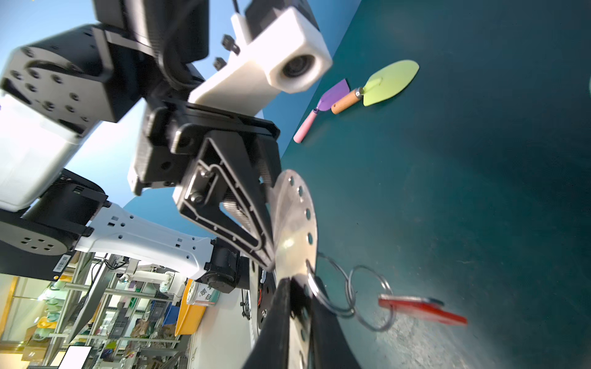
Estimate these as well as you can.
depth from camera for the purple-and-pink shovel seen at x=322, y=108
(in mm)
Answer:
519mm from the camera.
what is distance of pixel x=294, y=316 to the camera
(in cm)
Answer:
9.1cm, roughly.
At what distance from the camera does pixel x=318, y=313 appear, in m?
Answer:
The camera is 0.071m from pixel x=318, y=313.
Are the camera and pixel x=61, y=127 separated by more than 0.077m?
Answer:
yep
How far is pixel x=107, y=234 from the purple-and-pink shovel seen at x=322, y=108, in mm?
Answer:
Roughly 468mm.
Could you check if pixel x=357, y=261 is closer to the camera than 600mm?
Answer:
yep
